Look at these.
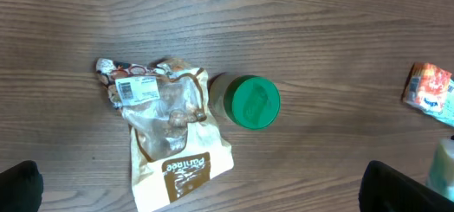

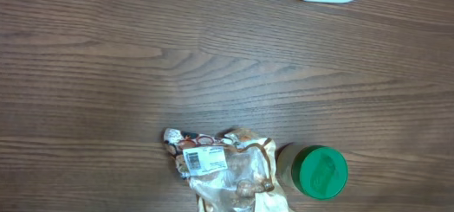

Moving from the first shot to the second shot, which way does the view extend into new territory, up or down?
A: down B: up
B

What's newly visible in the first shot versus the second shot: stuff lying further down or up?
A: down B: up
A

